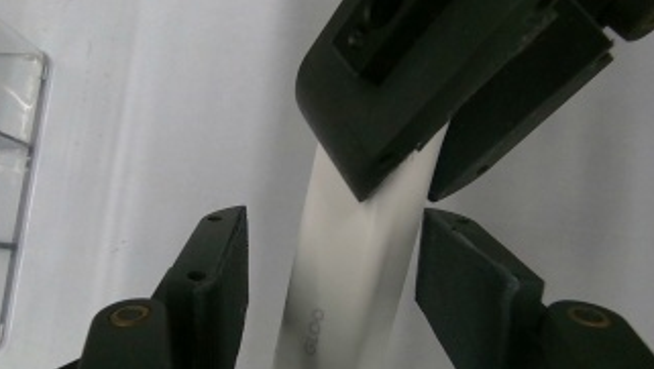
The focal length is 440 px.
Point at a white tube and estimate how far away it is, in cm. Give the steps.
Position in the image: (357, 235)
Edge pixels: (295, 256), (402, 284)
Apparent size = √((402 - 295)² + (284 - 256)²) = 111 px
Actual size ≈ 2.2 cm
Distance = focal length · actual size / apparent size = 440 · 2.2 / 111 = 8.7 cm
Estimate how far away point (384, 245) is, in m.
0.08
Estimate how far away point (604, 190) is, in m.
0.15
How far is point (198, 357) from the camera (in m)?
0.07
